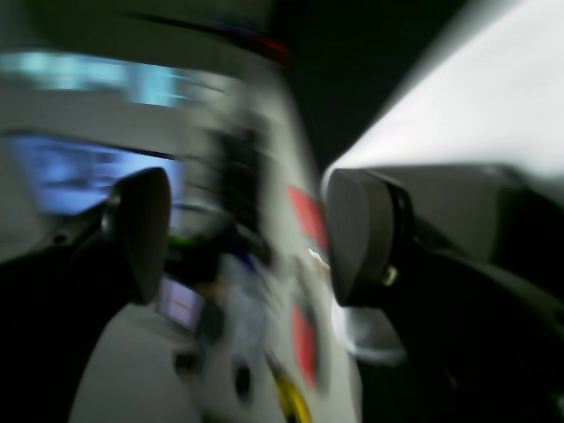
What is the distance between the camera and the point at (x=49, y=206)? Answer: 90.5 centimetres
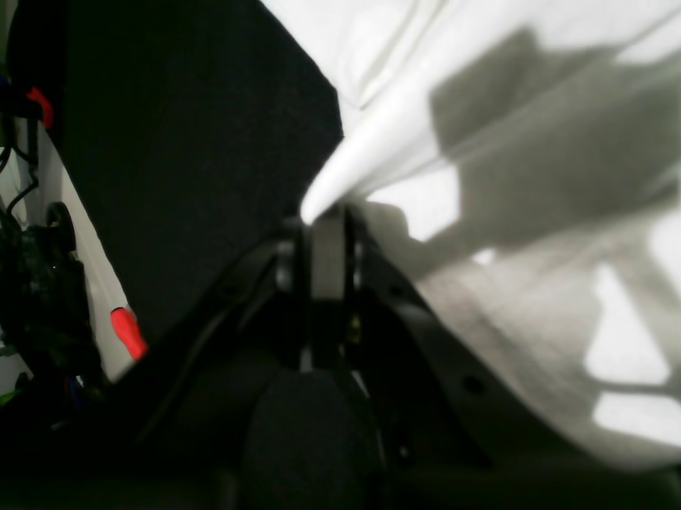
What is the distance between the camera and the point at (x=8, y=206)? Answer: 63.9 centimetres
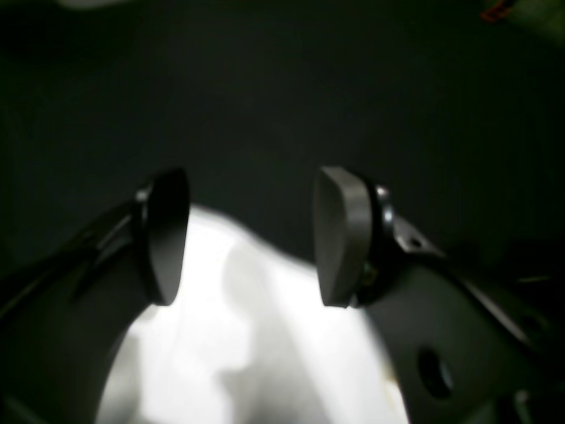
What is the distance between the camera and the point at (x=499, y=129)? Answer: 36.5 centimetres
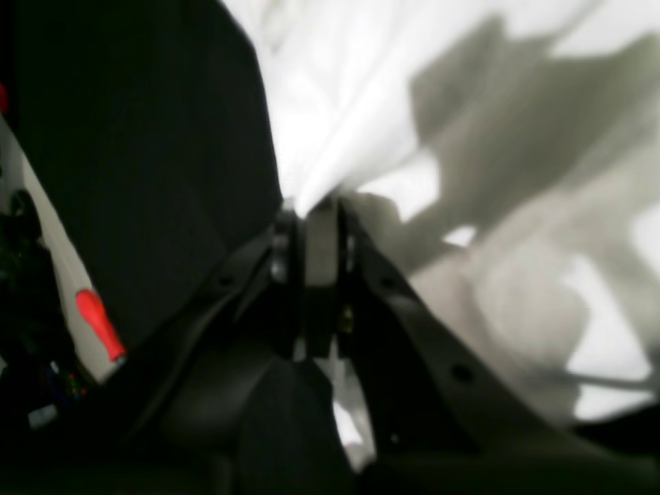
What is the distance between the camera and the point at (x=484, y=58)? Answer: 9.9 centimetres
